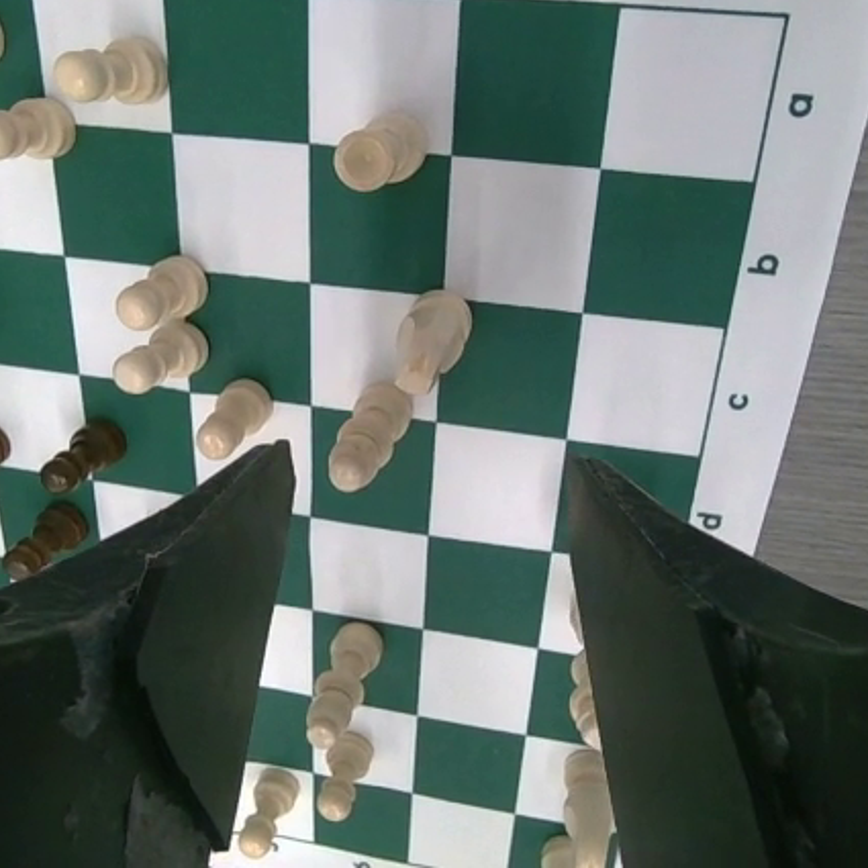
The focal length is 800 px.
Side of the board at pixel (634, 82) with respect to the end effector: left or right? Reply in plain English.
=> Right, no doubt.
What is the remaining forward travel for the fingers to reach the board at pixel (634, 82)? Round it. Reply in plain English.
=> The board at pixel (634, 82): 9 centimeters.
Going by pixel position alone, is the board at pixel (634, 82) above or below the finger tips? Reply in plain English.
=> The board at pixel (634, 82) appears above the finger tips in the picture.
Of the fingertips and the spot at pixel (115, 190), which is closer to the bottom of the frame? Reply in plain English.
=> The fingertips are nearer the bottom of the frame than the spot at pixel (115, 190).
